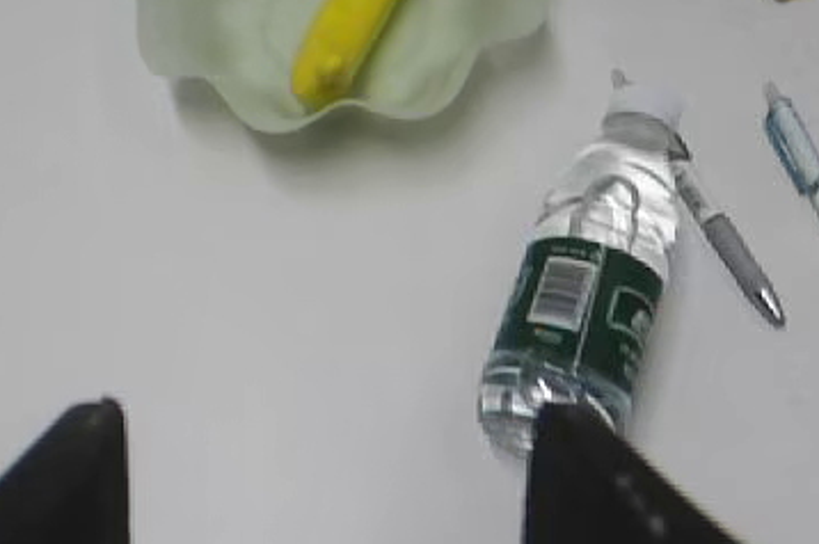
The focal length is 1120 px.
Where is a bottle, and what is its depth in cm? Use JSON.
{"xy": [595, 268], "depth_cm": 45.4}
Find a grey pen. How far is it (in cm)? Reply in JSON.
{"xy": [788, 136], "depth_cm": 52.6}
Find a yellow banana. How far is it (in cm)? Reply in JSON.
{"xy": [355, 10], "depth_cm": 56.5}
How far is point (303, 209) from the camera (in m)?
0.553
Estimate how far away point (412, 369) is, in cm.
50.2
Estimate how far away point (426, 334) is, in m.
0.510
